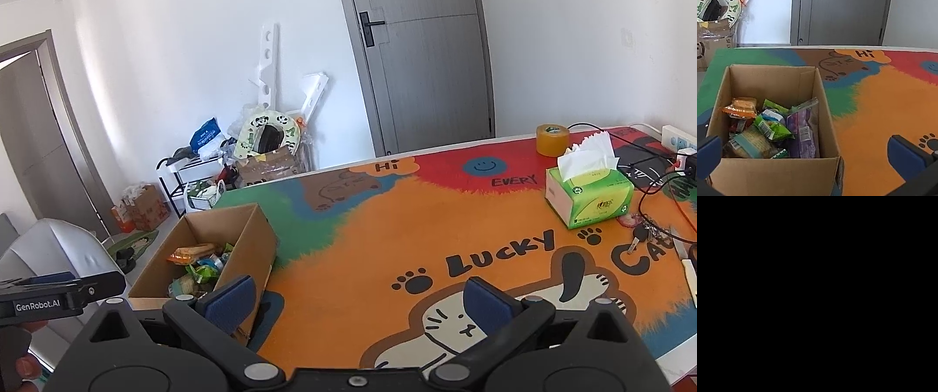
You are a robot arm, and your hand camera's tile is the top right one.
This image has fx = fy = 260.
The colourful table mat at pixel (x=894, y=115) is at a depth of 505 mm.
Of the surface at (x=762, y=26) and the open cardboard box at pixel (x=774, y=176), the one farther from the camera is the surface at (x=762, y=26).
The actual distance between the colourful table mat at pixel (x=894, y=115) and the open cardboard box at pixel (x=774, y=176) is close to 316 mm.
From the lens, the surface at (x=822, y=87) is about 383 mm away.
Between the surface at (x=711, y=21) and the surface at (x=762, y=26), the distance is 514 mm.
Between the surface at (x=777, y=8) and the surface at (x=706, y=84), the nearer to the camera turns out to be the surface at (x=706, y=84).
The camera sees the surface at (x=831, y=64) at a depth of 657 mm.
